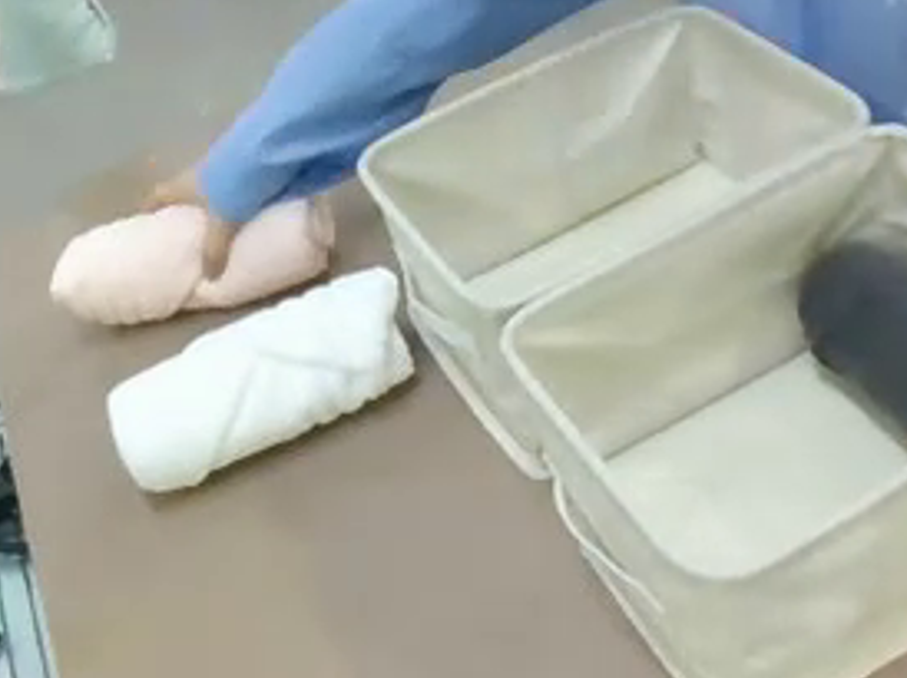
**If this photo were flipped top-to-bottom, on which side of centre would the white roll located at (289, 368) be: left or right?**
Left.

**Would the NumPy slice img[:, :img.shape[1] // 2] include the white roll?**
Yes.

